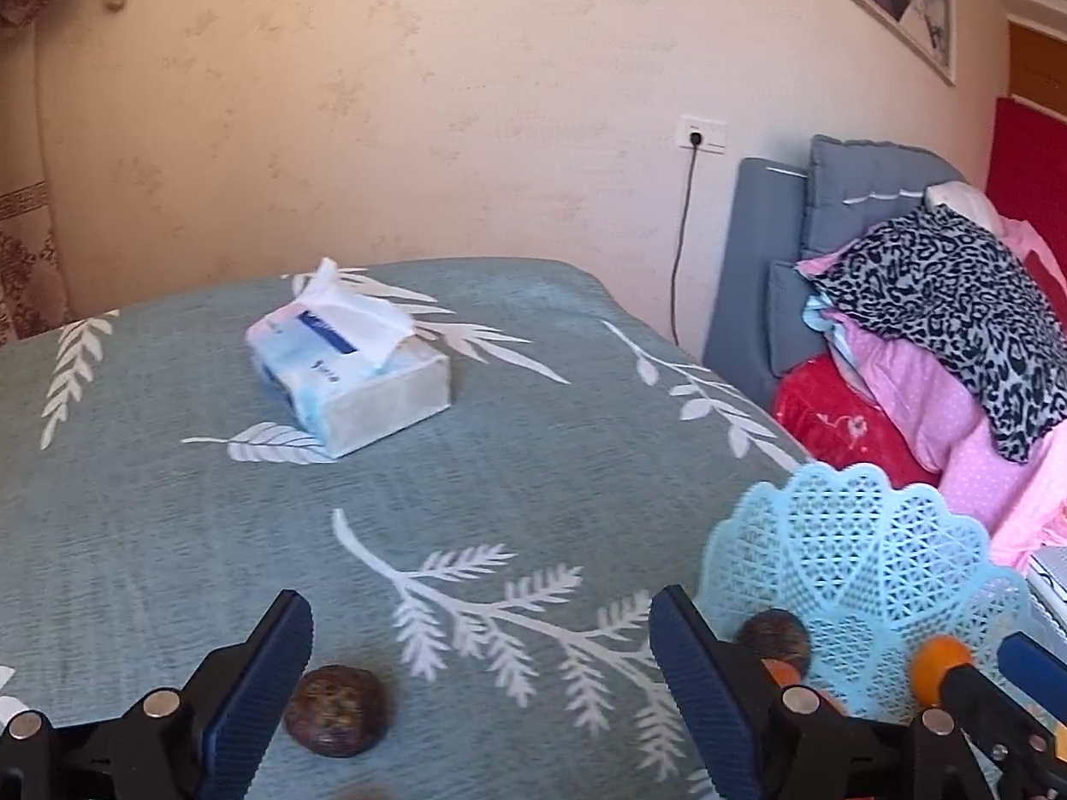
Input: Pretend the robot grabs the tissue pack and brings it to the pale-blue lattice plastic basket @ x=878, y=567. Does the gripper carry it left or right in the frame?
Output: right
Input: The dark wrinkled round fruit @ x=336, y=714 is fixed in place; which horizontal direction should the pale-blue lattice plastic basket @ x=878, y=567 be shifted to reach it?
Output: left
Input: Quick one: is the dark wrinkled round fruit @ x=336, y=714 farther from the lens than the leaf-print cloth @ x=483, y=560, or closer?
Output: closer
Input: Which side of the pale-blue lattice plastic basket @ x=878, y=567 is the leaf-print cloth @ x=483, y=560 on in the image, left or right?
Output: left
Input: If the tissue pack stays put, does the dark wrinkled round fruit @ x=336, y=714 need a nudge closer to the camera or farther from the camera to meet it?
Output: farther
